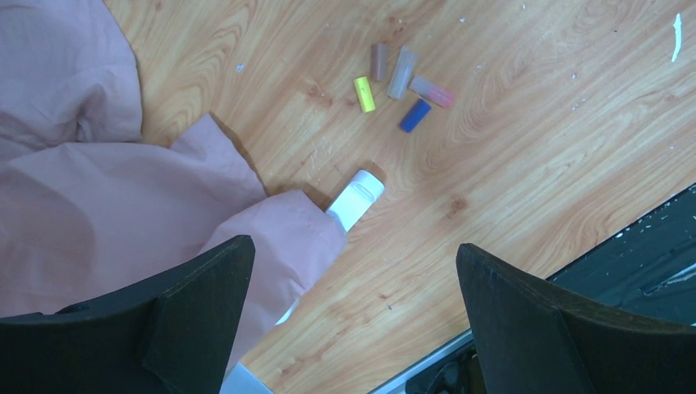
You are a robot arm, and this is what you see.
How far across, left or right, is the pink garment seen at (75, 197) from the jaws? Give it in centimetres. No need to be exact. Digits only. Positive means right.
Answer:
-27
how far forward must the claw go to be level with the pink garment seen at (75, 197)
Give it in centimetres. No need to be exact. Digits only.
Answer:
13
